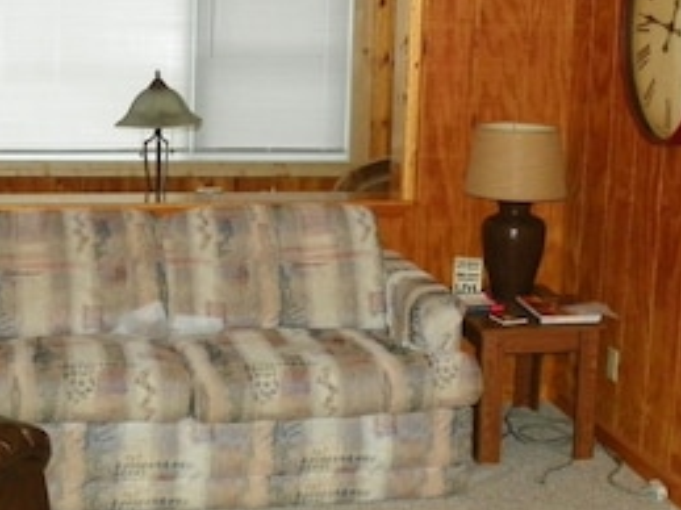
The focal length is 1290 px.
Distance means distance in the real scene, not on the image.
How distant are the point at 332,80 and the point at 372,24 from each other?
38 cm

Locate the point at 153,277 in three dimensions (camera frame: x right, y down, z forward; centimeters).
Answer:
(-64, 8, 443)

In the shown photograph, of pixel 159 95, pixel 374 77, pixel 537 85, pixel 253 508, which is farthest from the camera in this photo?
pixel 374 77

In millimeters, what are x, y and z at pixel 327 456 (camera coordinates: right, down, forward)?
(-46, 624, 4145)

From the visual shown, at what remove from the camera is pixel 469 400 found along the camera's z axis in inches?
167

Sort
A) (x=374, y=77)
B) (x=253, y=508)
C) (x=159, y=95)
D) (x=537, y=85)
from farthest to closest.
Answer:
(x=374, y=77) → (x=159, y=95) → (x=537, y=85) → (x=253, y=508)

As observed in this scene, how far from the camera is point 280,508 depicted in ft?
13.6

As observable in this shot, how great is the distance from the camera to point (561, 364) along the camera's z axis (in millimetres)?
5175

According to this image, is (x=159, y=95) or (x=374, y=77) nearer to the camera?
(x=159, y=95)

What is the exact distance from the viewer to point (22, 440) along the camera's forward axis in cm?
291

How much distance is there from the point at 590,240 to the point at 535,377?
58 centimetres

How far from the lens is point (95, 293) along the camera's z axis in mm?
4349

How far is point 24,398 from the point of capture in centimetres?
386

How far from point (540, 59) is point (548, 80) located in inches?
3.6

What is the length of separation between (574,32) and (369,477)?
199cm

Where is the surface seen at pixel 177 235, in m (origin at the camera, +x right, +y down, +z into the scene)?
(-0.57, -0.07, 4.50)

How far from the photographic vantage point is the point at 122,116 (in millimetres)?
6819

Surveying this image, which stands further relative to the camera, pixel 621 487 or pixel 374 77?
pixel 374 77

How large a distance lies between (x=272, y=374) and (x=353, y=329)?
562 mm

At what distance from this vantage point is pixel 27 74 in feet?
22.6

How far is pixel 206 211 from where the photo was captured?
4.57 metres

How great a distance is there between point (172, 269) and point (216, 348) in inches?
15.2
